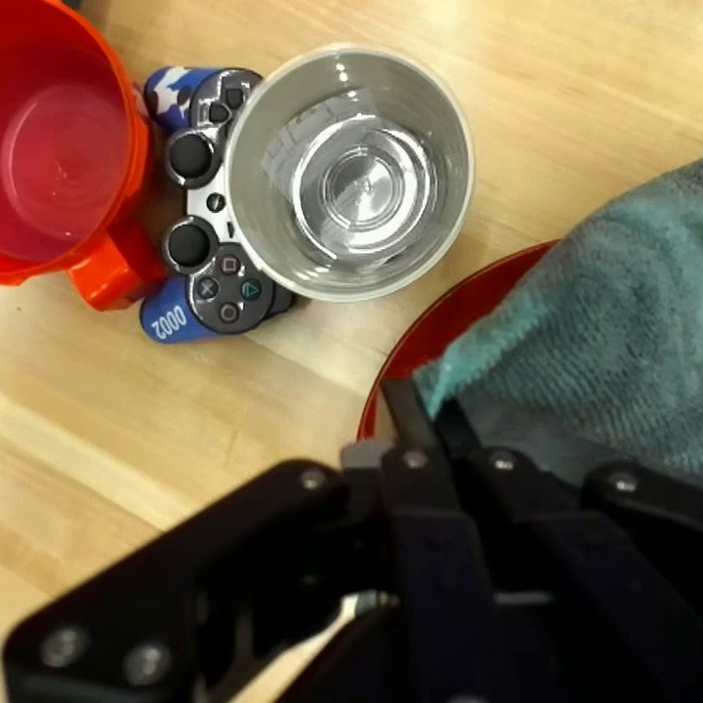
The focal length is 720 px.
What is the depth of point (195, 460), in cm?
42.6
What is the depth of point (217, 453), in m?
0.423
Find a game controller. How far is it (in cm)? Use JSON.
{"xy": [213, 301], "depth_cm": 36.8}
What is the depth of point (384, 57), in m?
0.274
